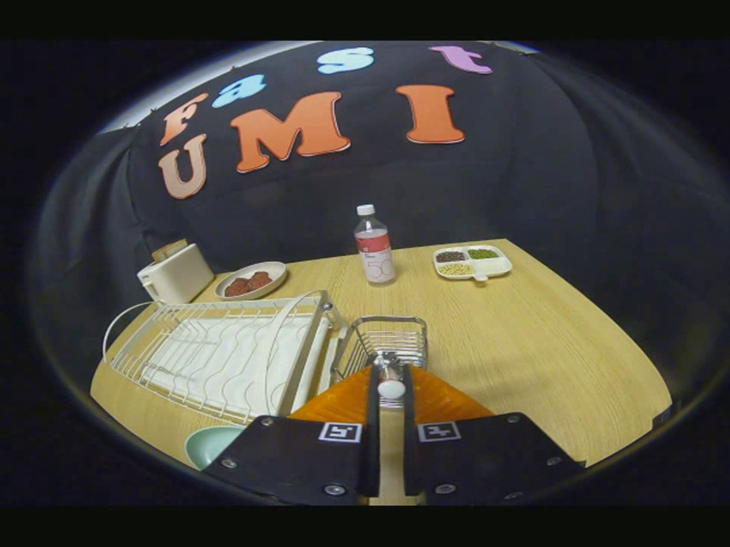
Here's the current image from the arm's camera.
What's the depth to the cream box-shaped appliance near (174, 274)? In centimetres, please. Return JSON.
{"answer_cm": 51.4}
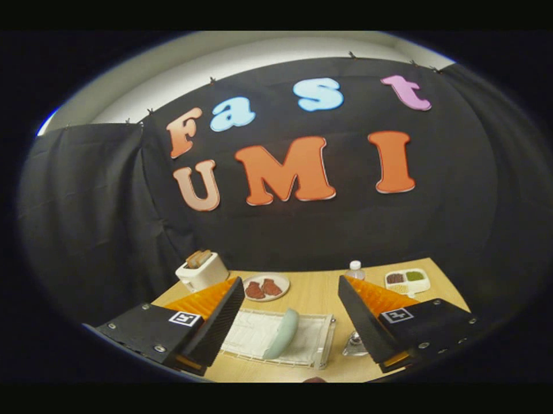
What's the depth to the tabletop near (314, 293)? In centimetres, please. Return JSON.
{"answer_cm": 58.0}
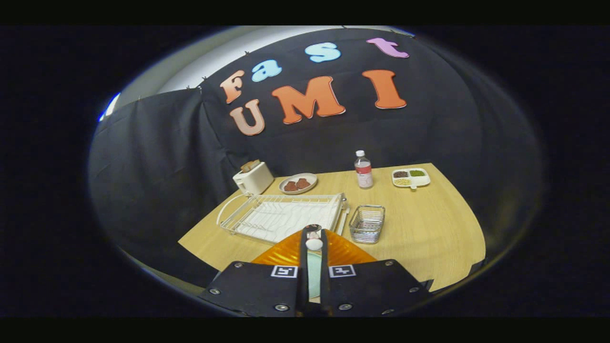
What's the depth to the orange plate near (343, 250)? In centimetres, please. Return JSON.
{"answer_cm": 10.0}
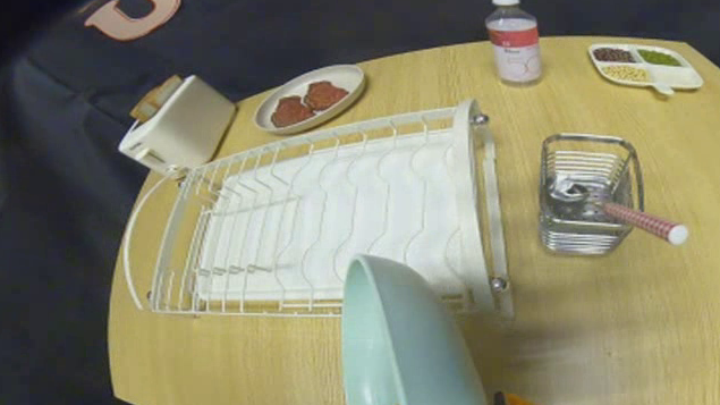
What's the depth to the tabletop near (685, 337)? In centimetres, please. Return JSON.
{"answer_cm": 21.9}
